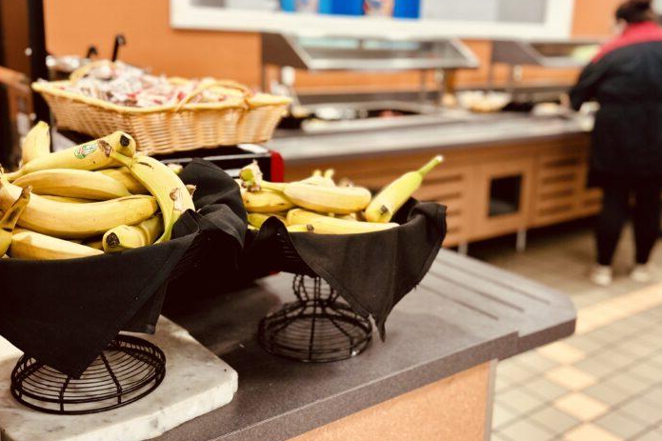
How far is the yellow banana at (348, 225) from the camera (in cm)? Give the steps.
Opposite edges: (302, 226), (395, 226)
True size: about 15.7 cm
Size in the image = 395 - 302 = 93 px
Focal length: about 740 px
Distance = focal length * true size / size in the image = 740 * 15.7 / 93 = 124.9 cm
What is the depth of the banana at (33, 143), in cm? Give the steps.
Opposite edges: (46, 122), (20, 165)
True size: about 9.3 cm
Size in the image = sqrt((46 - 20)^2 + (165 - 122)^2) = 50 px
Distance = focal length * true size / size in the image = 740 * 9.3 / 50 = 137.6 cm
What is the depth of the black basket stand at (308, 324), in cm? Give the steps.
Opposite edges: (292, 281), (371, 342)
True size: about 19.1 cm
Size in the image = sqrt((371 - 292)^2 + (342 - 281)^2) = 100 px
Distance = focal length * true size / size in the image = 740 * 19.1 / 100 = 141.3 cm
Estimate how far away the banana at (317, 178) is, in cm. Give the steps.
Opposite edges: (299, 181), (334, 179)
True size: about 6.7 cm
Size in the image = sqrt((334 - 299)^2 + (181 - 179)^2) = 35 px
Distance = focal length * true size / size in the image = 740 * 6.7 / 35 = 141.7 cm
